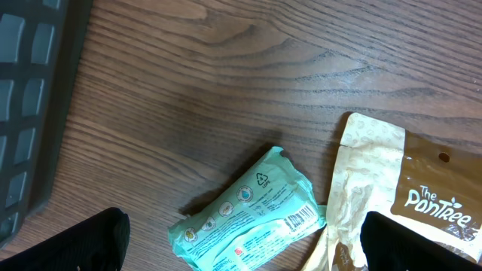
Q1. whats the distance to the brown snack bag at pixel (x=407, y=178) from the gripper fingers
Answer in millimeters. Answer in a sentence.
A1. The brown snack bag at pixel (x=407, y=178) lies roughly 142 mm from the fingertips.

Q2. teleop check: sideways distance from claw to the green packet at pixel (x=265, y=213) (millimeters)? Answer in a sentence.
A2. Lining my fingers up with the green packet at pixel (x=265, y=213) takes a sideways move of 19 mm right.

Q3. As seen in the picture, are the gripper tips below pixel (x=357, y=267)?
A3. No.

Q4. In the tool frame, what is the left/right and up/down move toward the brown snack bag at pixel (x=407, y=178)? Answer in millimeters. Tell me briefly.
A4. Shift 119 mm right and 31 mm down.

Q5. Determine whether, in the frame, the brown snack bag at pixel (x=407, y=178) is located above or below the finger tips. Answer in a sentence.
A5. In the frame, the brown snack bag at pixel (x=407, y=178) is above the finger tips.

